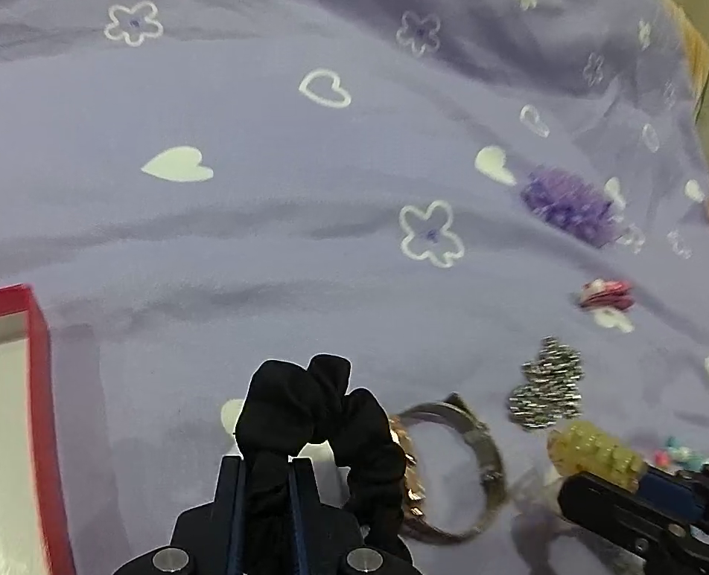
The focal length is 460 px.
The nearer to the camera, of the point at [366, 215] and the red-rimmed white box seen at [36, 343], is the red-rimmed white box seen at [36, 343].
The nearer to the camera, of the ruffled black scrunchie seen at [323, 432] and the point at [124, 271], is the ruffled black scrunchie seen at [323, 432].
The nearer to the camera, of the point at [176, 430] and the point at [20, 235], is the point at [176, 430].
